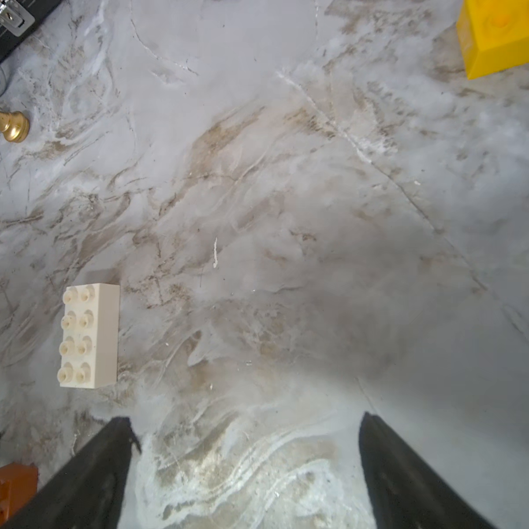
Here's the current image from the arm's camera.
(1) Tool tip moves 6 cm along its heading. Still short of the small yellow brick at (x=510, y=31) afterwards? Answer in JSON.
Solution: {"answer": true}
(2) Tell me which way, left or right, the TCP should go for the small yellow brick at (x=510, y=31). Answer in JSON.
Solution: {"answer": "right"}
